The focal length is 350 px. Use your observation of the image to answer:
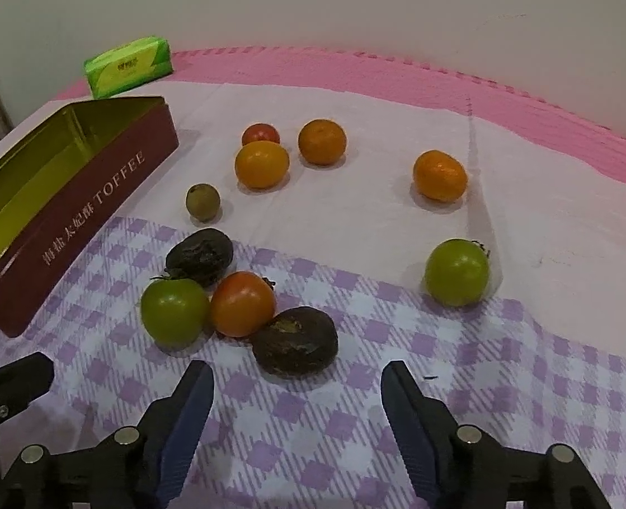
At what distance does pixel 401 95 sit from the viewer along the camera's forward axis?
0.355 m

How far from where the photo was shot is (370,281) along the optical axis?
0.628 feet

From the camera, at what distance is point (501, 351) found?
0.144 m

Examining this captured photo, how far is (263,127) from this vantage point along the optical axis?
259mm

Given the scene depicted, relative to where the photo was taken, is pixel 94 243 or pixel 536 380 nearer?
pixel 536 380

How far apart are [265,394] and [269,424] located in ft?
0.049

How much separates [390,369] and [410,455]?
0.030 m

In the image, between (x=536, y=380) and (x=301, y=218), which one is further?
(x=301, y=218)

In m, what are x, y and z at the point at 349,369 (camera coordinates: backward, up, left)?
(-0.158, -0.055, -0.018)

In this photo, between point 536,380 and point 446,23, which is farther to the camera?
point 446,23

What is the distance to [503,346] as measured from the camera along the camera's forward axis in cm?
14.5

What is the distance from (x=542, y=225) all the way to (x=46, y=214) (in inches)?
13.89

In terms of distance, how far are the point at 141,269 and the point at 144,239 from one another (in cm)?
2.7

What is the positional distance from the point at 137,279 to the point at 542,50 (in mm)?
545

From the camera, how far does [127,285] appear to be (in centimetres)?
19.1

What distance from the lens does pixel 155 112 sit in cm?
25.4

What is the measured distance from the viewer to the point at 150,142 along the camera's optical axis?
25.9 centimetres

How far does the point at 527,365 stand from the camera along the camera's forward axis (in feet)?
0.455

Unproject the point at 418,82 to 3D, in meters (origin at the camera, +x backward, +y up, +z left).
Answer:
(-0.382, 0.217, -0.134)

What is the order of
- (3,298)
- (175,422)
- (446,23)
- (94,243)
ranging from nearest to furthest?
(175,422)
(3,298)
(94,243)
(446,23)

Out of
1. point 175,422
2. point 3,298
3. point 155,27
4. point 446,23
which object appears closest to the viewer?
point 175,422

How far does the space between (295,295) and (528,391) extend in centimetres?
13.2

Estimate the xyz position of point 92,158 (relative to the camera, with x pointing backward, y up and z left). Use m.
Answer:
(-0.203, 0.071, 0.156)
